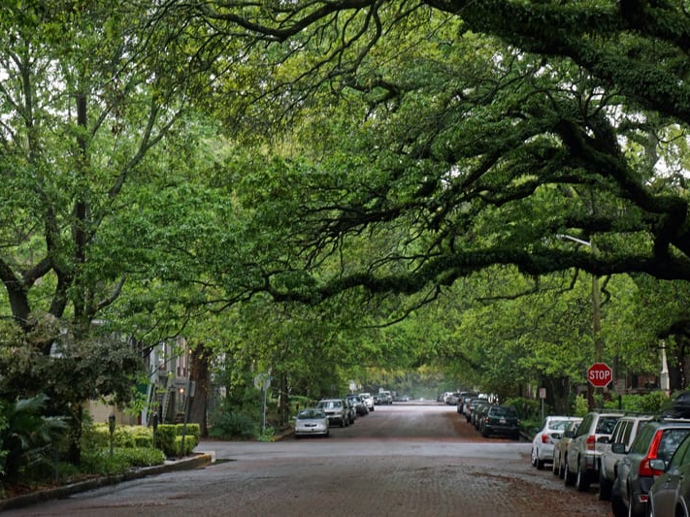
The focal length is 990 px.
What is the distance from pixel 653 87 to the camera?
14.2 meters

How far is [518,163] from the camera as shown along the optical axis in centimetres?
1919

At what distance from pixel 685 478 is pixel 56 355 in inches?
745

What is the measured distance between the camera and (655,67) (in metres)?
14.5

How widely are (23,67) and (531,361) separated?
29.6 m

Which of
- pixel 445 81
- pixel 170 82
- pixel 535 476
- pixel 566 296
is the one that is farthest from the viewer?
pixel 566 296

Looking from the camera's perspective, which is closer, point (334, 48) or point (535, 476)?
point (334, 48)

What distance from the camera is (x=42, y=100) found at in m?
24.5

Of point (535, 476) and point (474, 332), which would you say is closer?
point (535, 476)

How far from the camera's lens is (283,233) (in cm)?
1984

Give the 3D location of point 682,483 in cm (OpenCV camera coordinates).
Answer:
(341, 227, 1001)

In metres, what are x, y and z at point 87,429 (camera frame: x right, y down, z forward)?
(-6.63, 4.40, 25.55)

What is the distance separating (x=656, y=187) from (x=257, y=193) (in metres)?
10.1

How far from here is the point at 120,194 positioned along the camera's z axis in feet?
81.7

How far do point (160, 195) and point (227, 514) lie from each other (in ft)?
31.4

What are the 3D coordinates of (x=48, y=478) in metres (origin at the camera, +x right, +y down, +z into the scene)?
(-6.59, 4.89, 21.97)

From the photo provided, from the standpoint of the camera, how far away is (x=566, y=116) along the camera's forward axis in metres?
17.4

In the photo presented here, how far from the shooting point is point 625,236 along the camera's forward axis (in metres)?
25.2

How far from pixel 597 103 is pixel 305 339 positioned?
12992 millimetres

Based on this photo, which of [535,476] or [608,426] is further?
[535,476]

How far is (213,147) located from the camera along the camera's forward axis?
1265 inches

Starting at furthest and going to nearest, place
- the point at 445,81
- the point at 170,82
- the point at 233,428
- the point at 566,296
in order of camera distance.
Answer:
the point at 233,428
the point at 566,296
the point at 445,81
the point at 170,82

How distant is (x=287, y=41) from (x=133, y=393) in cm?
981
